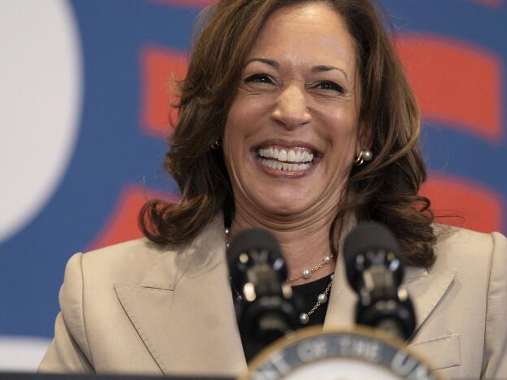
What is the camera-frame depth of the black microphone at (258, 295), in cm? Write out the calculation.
Edges: (248, 228), (273, 342)
Actual span across the view ≈ 9.5 cm
Apparent span = √((273 − 248)² + (342 − 228)²) = 117 px
Focal length ≈ 5430 px
Depth = focal length × actual span ÷ apparent span = 5430 × 9.5 ÷ 117 = 440.9 cm
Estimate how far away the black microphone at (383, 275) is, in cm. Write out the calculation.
Edges: (371, 222), (393, 335)
Actual span across the view ≈ 9.4 cm
Apparent span = √((393 − 371)² + (335 − 222)²) = 115 px
Depth = focal length × actual span ÷ apparent span = 5430 × 9.4 ÷ 115 = 443.8 cm
